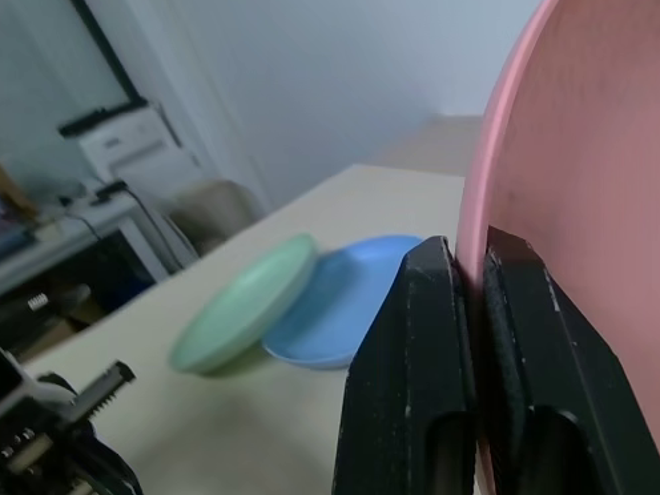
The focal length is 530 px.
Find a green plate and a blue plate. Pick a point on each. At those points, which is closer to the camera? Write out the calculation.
Green plate: pixel (237, 300), depth ≈ 61.3 cm
Blue plate: pixel (320, 333), depth ≈ 50.1 cm
Depths: 50.1 < 61.3
Closer to the camera: blue plate
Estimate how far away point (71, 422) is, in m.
0.251
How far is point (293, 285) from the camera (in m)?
0.485
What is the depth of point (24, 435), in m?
0.240
